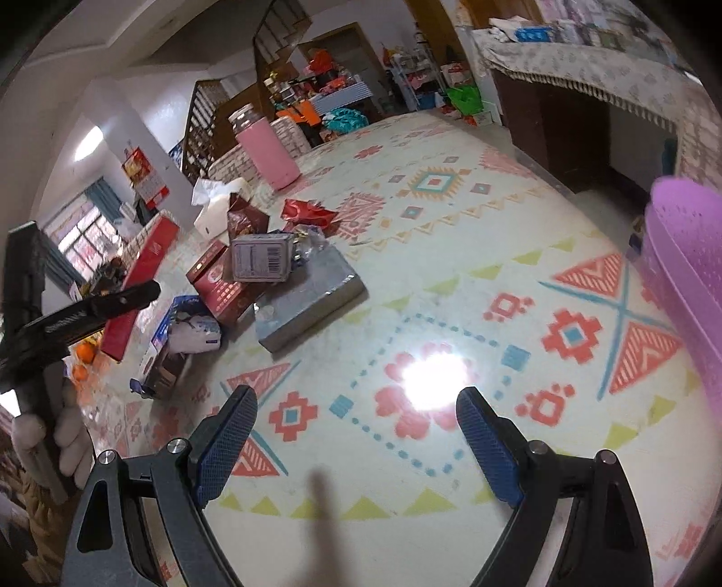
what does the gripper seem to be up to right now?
it's held open and empty, seemingly about to pick up or sort something from the pile of boxes and packets.
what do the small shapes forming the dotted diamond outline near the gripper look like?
they're little blue dots and dashes, with bigger blue squares at the corners.
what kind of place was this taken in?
a cluttered room in a home, with a staircase
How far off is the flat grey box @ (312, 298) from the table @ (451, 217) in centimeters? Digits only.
13.2
